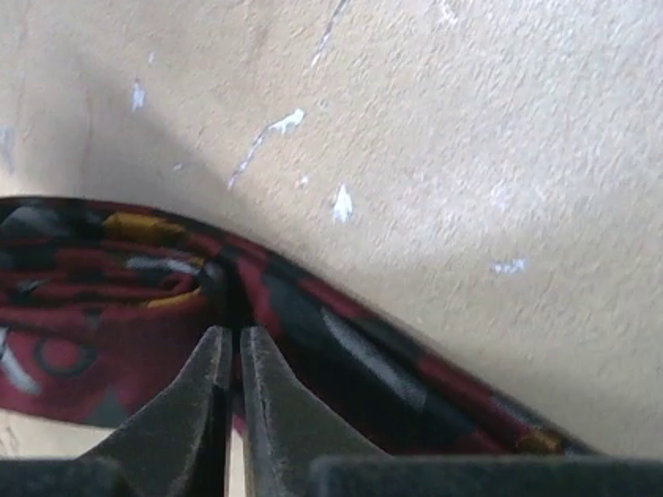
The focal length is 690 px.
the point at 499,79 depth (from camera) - 4.6 in
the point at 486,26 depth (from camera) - 4.6 in
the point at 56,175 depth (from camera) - 8.5 in
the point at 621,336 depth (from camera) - 4.5 in
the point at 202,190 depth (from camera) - 6.7 in
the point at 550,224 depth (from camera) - 4.7 in
